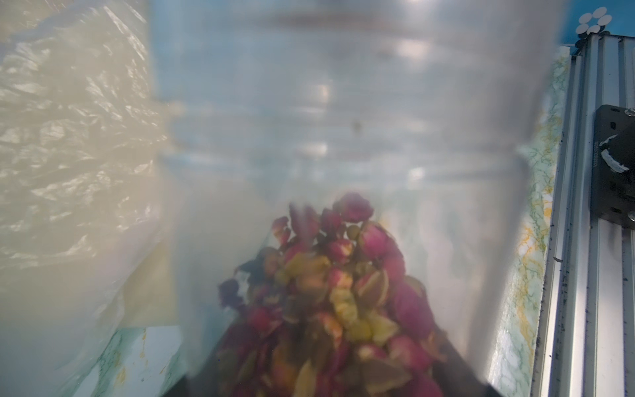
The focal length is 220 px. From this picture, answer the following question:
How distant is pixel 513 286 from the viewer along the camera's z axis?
0.840ft

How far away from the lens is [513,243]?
276 mm

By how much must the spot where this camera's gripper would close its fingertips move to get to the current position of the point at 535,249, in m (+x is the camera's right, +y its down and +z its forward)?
(0.254, 0.022, 0.177)

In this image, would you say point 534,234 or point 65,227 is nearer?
point 65,227

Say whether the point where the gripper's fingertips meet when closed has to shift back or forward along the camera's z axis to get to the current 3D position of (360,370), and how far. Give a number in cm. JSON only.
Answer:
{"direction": "back", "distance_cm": 4.6}

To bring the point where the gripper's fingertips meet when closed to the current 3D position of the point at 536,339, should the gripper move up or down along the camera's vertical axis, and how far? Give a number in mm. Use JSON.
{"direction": "down", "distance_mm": 100}

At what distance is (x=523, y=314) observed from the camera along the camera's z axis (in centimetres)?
24.3

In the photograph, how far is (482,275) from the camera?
254 mm

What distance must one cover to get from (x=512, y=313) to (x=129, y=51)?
37.9 centimetres

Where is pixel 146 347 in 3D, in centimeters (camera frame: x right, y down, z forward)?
(-22.1, 18.3, 26.9)

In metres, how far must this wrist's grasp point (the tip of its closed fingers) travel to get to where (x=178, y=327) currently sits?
0.282

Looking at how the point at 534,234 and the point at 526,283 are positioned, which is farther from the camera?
the point at 534,234

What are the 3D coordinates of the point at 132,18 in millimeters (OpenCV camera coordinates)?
(-95, -76, 107)

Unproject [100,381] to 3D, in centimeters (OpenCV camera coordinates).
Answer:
(-26.3, 21.1, 25.7)

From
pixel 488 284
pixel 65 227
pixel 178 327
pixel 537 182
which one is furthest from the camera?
pixel 537 182

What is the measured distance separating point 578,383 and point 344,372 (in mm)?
305

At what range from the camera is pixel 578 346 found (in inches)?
8.82

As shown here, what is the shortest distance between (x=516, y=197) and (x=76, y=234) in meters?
0.415

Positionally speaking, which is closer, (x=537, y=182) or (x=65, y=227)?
(x=65, y=227)

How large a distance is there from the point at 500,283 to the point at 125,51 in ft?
1.213

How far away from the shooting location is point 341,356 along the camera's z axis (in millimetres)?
65

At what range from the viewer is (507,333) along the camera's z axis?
9.30 inches

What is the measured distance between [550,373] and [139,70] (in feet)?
1.306

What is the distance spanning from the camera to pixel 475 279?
25.0 centimetres

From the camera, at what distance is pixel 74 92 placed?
0.092 m

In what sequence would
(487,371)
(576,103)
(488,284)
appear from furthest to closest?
(576,103) > (488,284) > (487,371)

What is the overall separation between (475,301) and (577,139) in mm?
304
